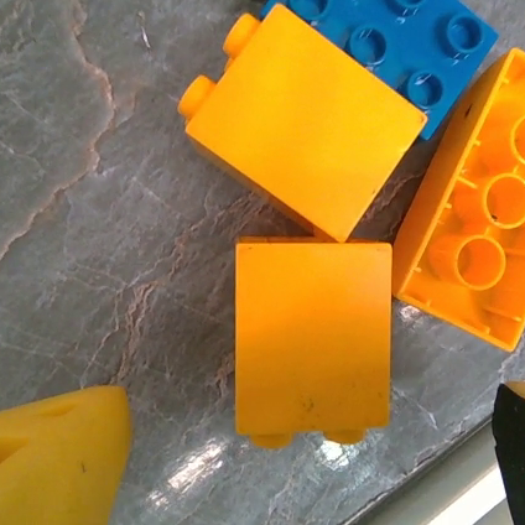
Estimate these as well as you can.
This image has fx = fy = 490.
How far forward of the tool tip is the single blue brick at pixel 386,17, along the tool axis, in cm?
5.1
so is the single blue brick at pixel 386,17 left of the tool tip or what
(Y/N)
N
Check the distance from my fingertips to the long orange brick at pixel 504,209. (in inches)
2.7
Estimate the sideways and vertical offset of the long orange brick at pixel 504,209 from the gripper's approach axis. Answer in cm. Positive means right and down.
[4.8, -2.5]
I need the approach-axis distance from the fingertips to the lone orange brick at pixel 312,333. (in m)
0.009
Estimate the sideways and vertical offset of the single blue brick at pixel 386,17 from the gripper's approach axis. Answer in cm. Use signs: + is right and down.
[1.8, -6.7]
